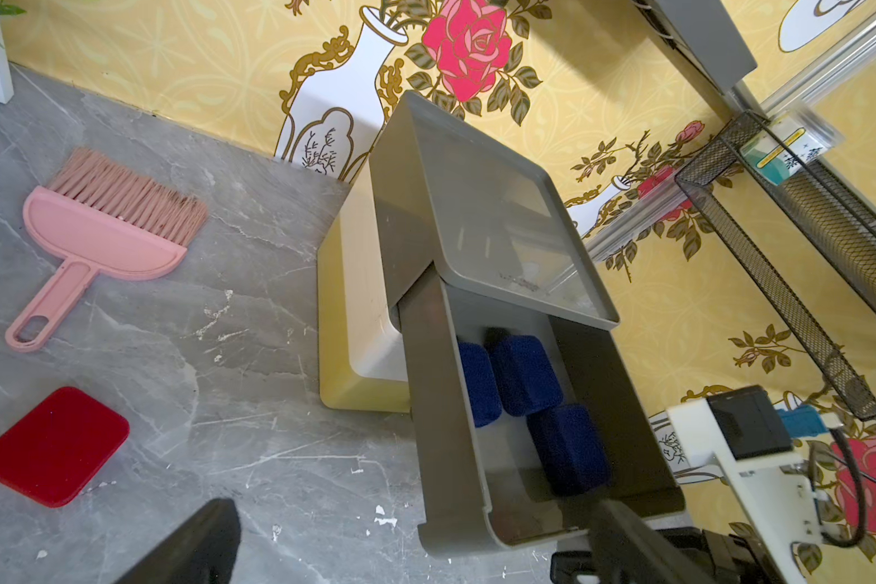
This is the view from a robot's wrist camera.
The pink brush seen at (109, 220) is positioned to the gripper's left.
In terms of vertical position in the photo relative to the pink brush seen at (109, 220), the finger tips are further down.
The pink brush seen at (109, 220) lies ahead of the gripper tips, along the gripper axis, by 11.0 in.
